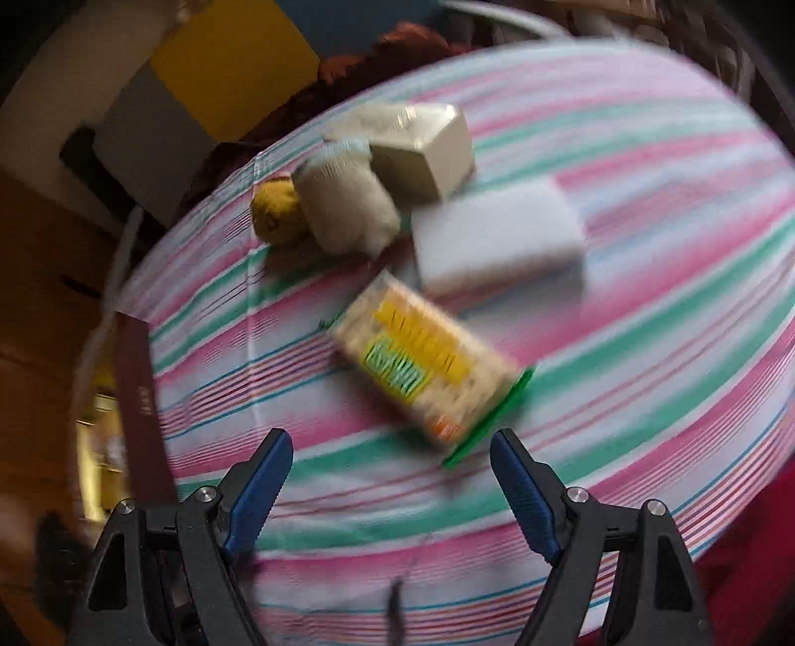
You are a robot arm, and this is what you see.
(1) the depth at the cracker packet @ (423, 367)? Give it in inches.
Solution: Looks like 5.5 inches.
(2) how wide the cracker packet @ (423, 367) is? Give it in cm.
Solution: Best guess: 4.9 centimeters.
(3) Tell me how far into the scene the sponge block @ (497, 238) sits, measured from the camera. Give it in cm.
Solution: Looks like 14.8 centimeters.
